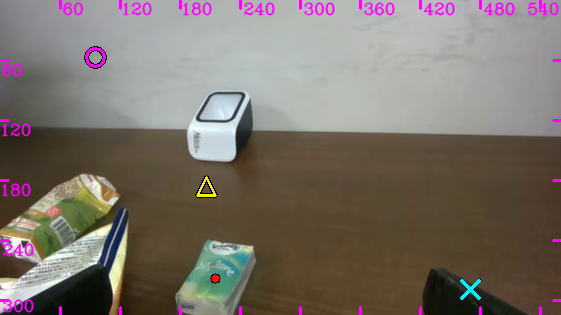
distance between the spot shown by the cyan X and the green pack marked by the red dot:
24 cm
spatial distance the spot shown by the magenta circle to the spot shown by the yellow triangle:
43 cm
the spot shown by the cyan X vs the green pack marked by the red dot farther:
the green pack marked by the red dot
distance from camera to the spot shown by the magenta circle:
68 cm
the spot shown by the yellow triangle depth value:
48 cm
